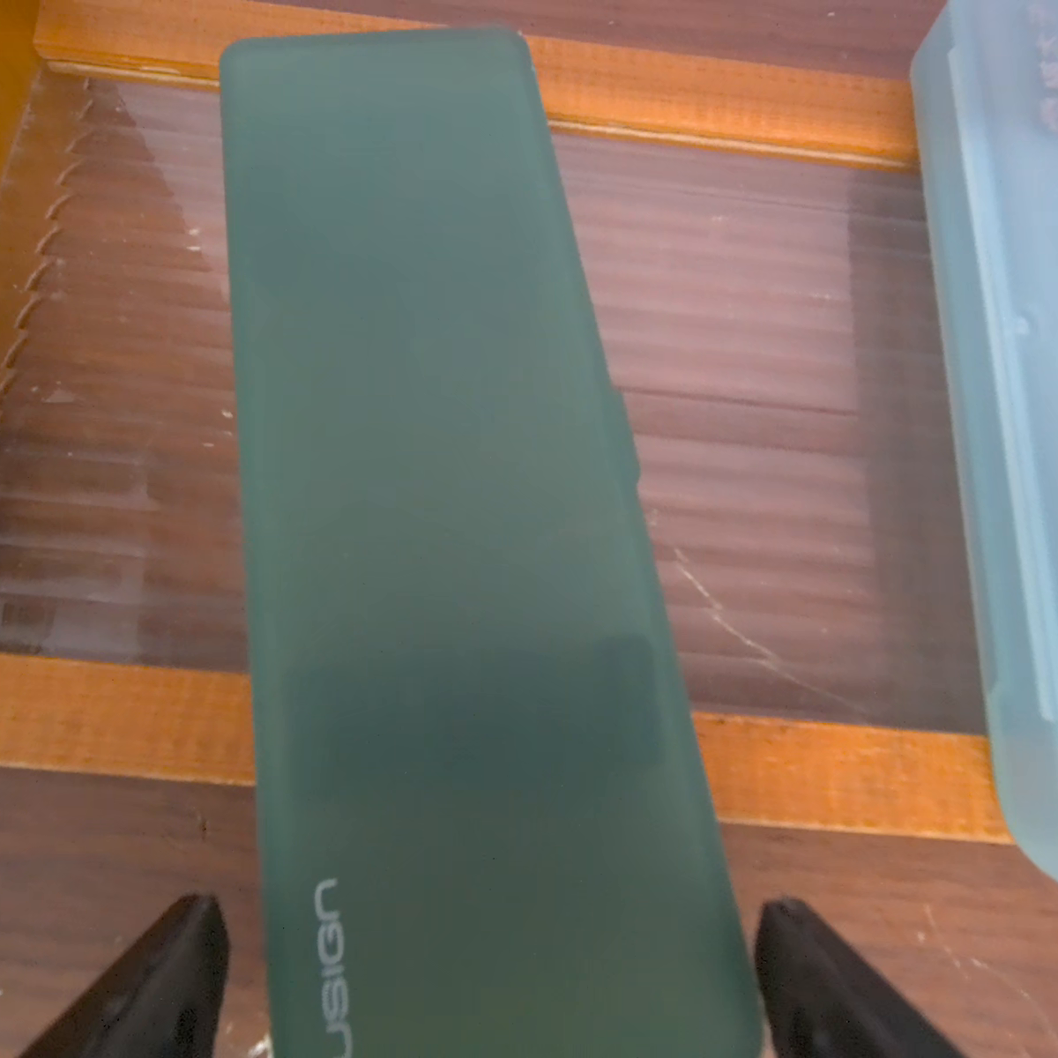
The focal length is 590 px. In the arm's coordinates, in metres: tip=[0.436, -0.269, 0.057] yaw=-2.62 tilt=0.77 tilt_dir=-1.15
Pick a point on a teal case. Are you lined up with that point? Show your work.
Teal case: at (500, 905)
Spot straight below the gripper: (510, 909)
Error right in the image ≈ -0.002 m
Error up in the image ≈ 0.002 m
Image right, in the arm's axes = (cos(yaw), sin(yaw)) = (cos(-2.62), sin(-2.62)) = (-0.867, -0.498)
Image up, in the arm's axes = (-sin(yaw), cos(yaw)) = (0.498, -0.867)
Move = error right * image right + error up * image up = -0.002 * (-0.867, -0.498) + 0.002 * (0.498, -0.867) = (0.003, -0.001) m
Target = tip + move = (0.436, -0.269) + (0.003, -0.001) = (0.439, -0.270) m
Distance to move = sqrt(0.003^2 + (-0.001)^2) = 0.003 m
Lined up (within 0.02 m)? 0.003 < 0.02, so yes
